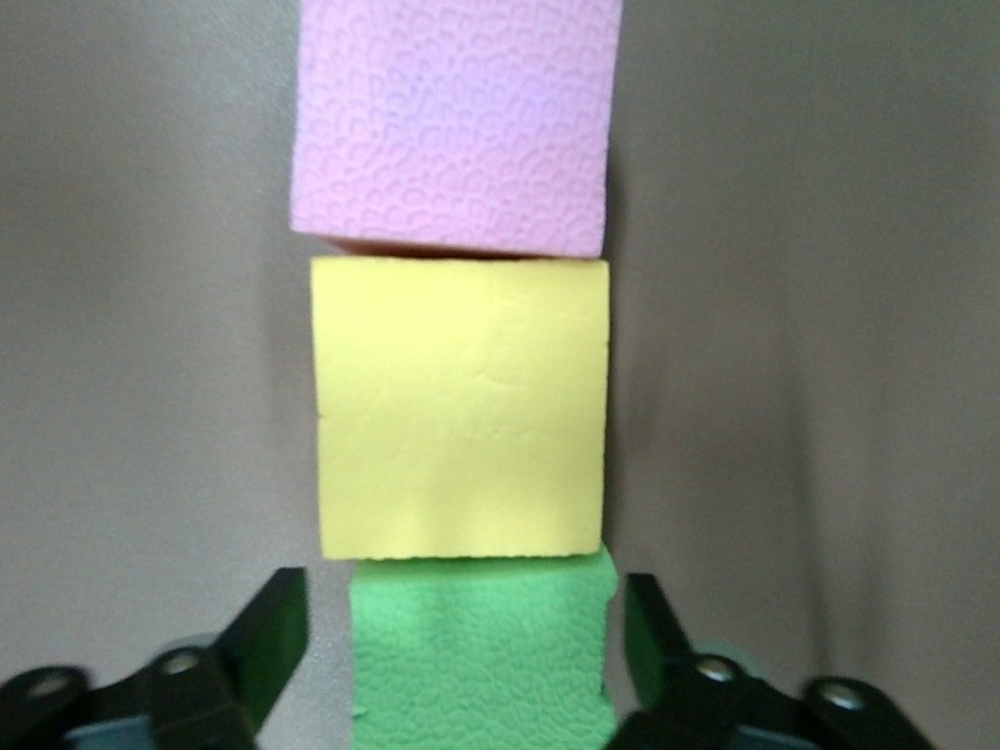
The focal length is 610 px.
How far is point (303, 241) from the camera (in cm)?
17.0
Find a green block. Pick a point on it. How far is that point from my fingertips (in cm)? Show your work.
Where the fingertips would meet: at (466, 610), depth ≈ 16.4 cm
Green block: at (477, 658), depth ≈ 12.9 cm
Forward = object depth - fingertip depth = 12.9 - 16.4 = -3.5 cm
Right of the fingertips ≈ 0.4 cm
Down from the fingertips ≈ -0.3 cm
Total distance = √(forward² + right² + down²) = √((-3.5)² + 0.4² + (-0.3)²) = 3.5 cm
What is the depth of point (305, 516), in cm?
18.1
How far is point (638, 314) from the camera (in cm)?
18.1
